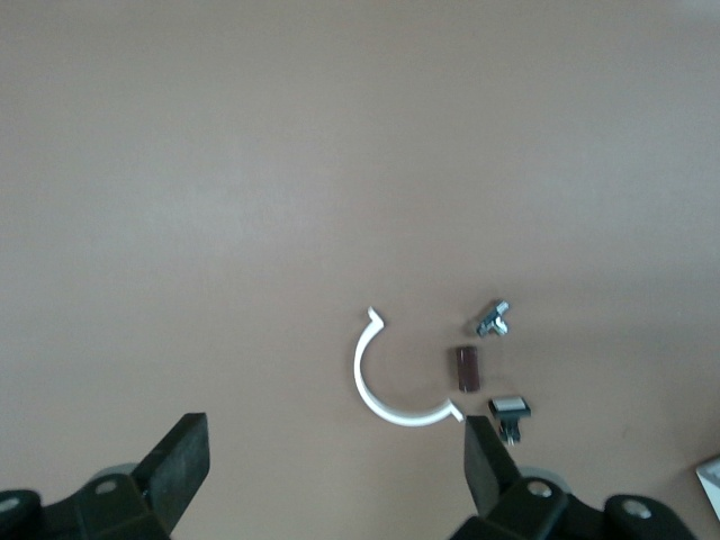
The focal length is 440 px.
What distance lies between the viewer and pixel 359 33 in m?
0.594

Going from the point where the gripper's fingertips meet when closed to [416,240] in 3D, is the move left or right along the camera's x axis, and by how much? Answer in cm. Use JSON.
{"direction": "right", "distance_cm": 8.5}

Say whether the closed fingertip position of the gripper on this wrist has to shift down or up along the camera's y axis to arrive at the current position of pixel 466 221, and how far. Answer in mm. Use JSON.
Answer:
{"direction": "up", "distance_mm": 137}

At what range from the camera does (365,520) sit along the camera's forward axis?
0.649 m

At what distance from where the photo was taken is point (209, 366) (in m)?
0.636

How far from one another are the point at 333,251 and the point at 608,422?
0.469 metres

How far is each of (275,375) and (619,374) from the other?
1.630ft

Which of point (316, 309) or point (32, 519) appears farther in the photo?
point (316, 309)

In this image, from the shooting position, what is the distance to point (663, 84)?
59.0 centimetres

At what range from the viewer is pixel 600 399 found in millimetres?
626

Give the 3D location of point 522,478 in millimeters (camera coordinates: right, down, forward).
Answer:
(42, 53, 113)

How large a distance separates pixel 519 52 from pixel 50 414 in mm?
855

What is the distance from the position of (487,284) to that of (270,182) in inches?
13.29

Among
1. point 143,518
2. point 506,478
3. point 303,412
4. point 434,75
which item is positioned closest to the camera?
point 143,518

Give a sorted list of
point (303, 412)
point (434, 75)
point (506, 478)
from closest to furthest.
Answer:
point (506, 478) < point (434, 75) < point (303, 412)

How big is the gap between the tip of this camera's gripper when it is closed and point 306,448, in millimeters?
521

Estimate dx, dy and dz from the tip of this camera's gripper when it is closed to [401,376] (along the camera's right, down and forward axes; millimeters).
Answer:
(65, 84, 466)

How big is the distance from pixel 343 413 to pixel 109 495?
0.557 m

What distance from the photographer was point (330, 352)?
24.79 inches

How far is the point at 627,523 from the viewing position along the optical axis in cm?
9.1

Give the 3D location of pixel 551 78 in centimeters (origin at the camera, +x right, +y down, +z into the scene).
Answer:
(25.8, -26.9, 59.2)

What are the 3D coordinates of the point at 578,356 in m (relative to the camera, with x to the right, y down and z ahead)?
(0.309, 0.117, 0.622)

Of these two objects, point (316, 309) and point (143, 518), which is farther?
point (316, 309)

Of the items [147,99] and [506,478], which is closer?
[506,478]

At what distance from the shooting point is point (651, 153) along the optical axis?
0.597 m

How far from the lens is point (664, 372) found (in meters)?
0.621

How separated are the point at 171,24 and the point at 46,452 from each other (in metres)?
0.653
